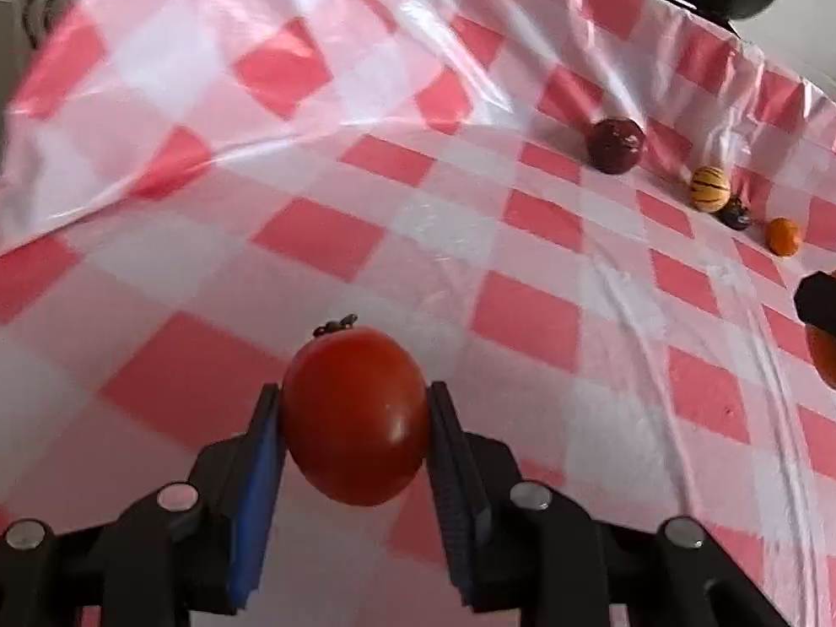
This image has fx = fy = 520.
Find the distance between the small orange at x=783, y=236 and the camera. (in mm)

Somewhere near 389 millimeters.

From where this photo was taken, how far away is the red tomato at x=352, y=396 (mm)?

104 millimeters.

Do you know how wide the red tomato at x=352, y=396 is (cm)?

Roughly 3.2 centimeters.

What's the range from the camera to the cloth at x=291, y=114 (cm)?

Looks like 32.9 centimeters.

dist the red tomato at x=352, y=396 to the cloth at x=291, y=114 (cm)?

roughly 26.3 centimeters

